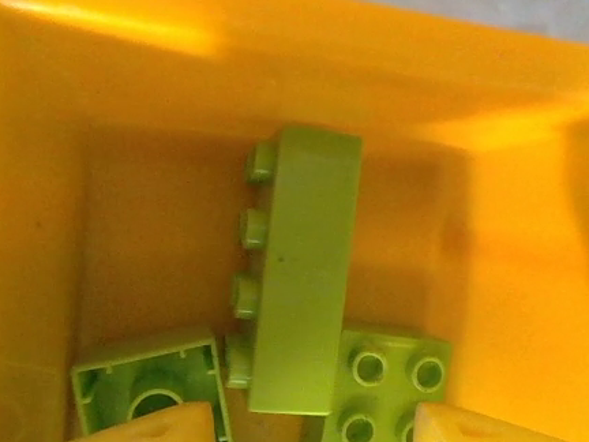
Calculate the distance from the yellow bin at (556, 209) to the spot at (198, 186). Give it in meters. Answer in JSON.

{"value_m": 0.088}

The spot at (539, 0) and the spot at (67, 243): which of them is farther from the lens? Answer in JSON.

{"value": "spot at (539, 0)"}

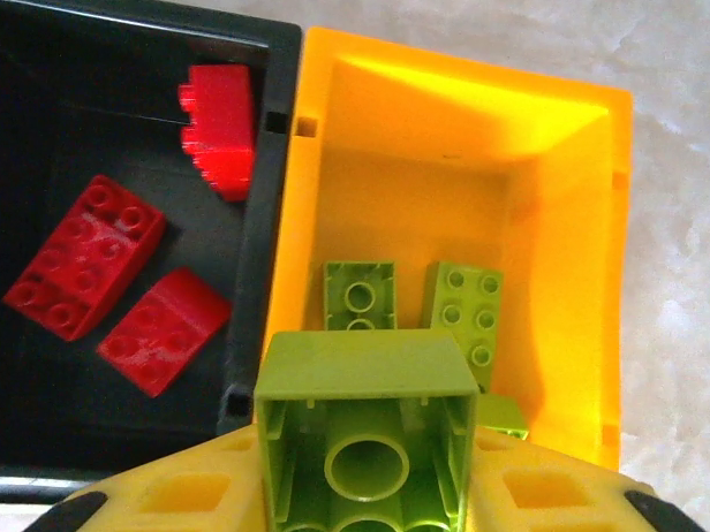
Calculate the distance from the yellow bin at (453, 189) to the green brick at (361, 386). Give it in meters. Answer in JSON.

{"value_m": 0.179}

The green brick at (361, 386) and the spot at (217, 297): which of them is farther from the lens? Answer in JSON.

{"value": "spot at (217, 297)"}

